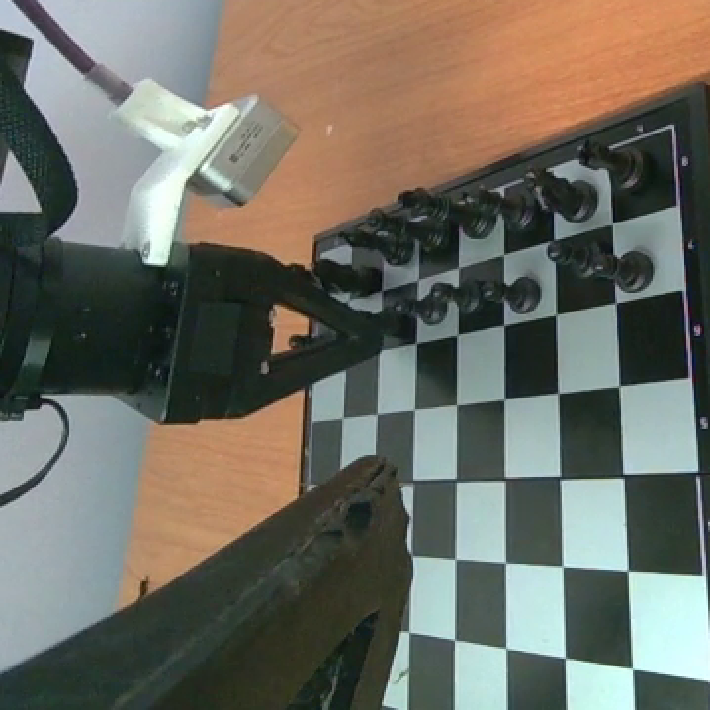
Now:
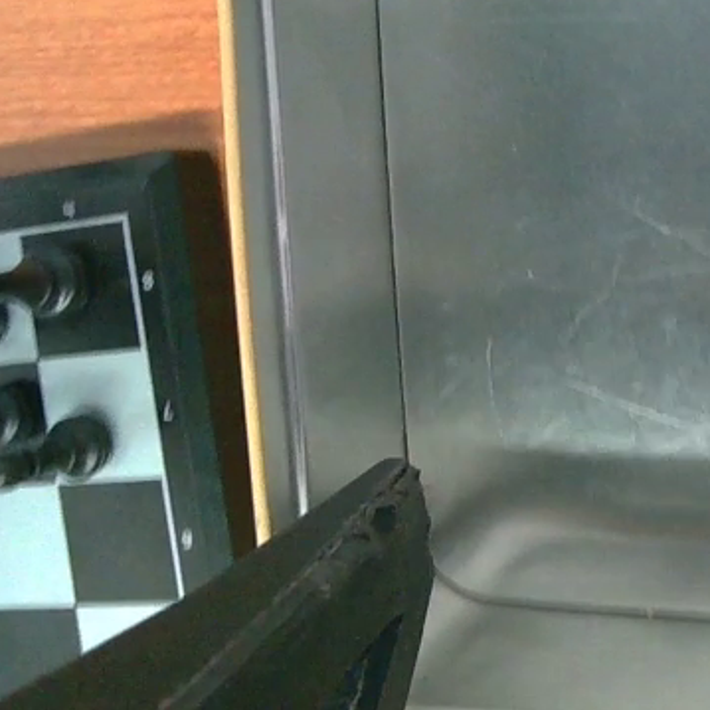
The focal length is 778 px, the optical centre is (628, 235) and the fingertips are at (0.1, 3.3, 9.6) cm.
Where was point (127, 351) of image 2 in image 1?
[668, 208]
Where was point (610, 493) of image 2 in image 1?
out of view
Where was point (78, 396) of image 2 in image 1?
[634, 241]
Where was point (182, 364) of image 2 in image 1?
[702, 215]
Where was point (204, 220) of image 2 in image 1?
out of view
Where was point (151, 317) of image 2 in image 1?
[684, 185]
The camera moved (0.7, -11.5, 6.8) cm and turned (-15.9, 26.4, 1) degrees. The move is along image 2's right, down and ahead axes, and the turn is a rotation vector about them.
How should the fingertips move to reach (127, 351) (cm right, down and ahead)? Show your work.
In image 1: (668, 208)
Lens distortion: small
Without the rotation = (668, 208) rotated by (15.9, -26.4, -1) degrees = (277, -31)
Shift in y = -31 − 351 = -382 px
Pixels from centre = -31 − 235 = -266 px
Depth = (focal length × move down − pixels from centre × move ahead) / shift = (778 × (-11.5) − (-266) × 6.8) / (-382) = (-8947 − (-1808.8)) / (-382) = -7138.2 / (-382) = 18.7 cm
Right of the camera ≈ -12.2 cm
Down from the camera ≈ 2.8 cm
Offset = (right, down, depth) − fingertips = (-12.2, 2.8, 18.7) − (0.1, 3.3, 9.6) = (-12.3, -0.5, 9.1) cm
Between the fingers? no
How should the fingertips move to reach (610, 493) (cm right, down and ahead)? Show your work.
In image 1: out of view, so can't triangulate
Estimated depth ≈ 17.6 cm
Right of the camera = (x − centre x) × depth / focal length = (610 − 628) × 17.6 / 778 = -0.4 cm
Down from the camera = (y − centre y) × depth / focal length = (493 − 235) × 17.6 / 778 = 5.8 cm
Offset = (right, down, depth) − fingertips = (-0.4, 5.8, 17.6) − (0.1, 3.3, 9.6) = (-0.5, 2.5, 8.0) cm
Between the fingers? no
